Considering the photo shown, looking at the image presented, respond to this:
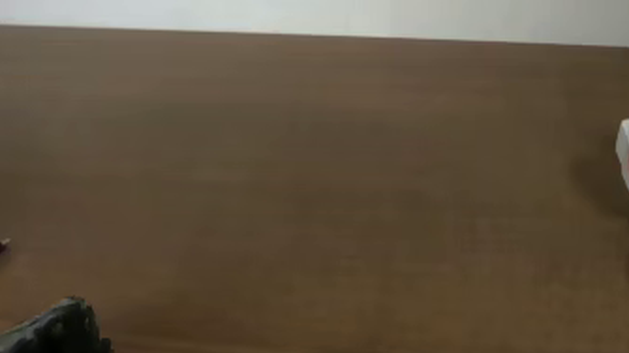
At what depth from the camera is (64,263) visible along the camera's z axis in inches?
14.66

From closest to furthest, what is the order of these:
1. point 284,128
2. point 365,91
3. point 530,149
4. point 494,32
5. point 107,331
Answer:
point 107,331 → point 530,149 → point 284,128 → point 365,91 → point 494,32

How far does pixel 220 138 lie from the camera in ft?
1.55

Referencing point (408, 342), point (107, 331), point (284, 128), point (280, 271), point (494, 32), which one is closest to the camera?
point (408, 342)

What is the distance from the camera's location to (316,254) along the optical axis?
1.192 ft

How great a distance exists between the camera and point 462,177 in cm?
41.4

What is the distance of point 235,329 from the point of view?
0.32 meters

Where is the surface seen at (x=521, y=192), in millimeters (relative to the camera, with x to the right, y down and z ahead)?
(138, 11, 396)

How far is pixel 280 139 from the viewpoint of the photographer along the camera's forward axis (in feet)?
1.53

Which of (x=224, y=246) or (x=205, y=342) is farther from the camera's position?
(x=224, y=246)

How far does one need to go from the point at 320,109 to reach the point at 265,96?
0.174 feet

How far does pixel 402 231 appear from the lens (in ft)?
1.22

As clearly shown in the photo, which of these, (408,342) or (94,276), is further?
(94,276)

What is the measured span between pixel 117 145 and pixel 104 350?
1.264ft

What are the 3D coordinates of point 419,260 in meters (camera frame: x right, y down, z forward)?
(0.061, 0.048, 0.352)

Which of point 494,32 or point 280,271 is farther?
point 494,32

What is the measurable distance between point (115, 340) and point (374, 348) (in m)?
0.13

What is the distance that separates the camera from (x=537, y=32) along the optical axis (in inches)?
22.75

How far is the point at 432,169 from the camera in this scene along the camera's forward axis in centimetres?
42.2

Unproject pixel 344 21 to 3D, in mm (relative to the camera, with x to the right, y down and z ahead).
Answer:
(31, -157, 609)

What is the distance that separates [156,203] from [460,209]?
0.20m

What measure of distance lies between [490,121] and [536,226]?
130 millimetres

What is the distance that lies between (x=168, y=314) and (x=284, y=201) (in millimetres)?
105
